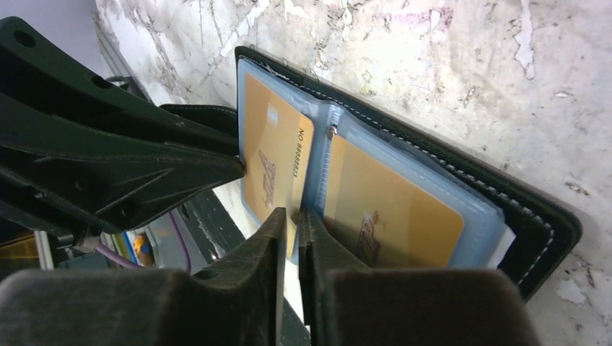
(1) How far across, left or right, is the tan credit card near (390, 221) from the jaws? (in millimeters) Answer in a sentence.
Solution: Lining my fingers up with the tan credit card near (390, 221) takes a sideways move of 33 mm right.
